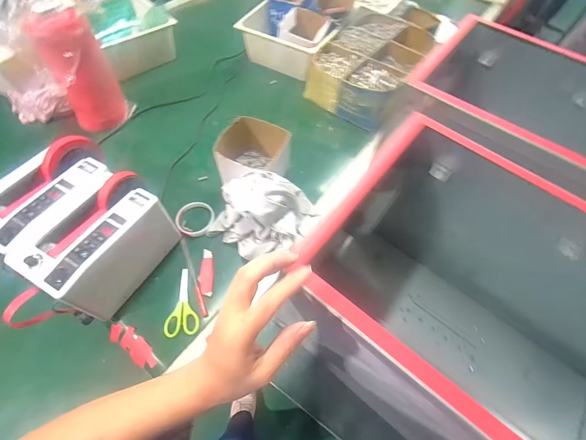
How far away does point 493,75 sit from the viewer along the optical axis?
598 mm

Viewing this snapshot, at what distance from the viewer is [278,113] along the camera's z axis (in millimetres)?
877

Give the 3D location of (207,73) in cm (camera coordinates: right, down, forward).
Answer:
(-27.6, -47.3, 89.1)

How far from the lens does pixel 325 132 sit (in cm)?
86.7

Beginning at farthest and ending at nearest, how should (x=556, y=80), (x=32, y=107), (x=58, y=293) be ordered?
(x=32, y=107) > (x=556, y=80) > (x=58, y=293)

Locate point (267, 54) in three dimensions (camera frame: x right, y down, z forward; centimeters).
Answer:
(-8.1, -53.5, 89.2)

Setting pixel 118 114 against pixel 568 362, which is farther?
pixel 118 114

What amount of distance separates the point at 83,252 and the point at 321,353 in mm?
430

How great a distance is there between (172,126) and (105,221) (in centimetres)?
45.0

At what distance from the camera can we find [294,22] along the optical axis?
2.898ft

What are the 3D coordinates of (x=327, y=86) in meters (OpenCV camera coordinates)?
(0.097, -0.378, 0.782)

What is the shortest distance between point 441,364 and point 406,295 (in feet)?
0.440

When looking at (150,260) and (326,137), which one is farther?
(326,137)

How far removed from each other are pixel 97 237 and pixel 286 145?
1.305 feet

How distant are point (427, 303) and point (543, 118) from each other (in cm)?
46.7

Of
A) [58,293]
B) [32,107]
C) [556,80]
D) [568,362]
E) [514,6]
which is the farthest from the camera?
[514,6]

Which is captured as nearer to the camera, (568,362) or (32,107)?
(568,362)

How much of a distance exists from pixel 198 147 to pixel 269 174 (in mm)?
287

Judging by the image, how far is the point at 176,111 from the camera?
2.742 feet

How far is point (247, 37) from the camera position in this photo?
2.907ft

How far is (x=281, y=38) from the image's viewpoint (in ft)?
2.724

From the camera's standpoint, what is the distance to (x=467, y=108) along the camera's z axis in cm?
42.8

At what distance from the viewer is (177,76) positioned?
0.864 m
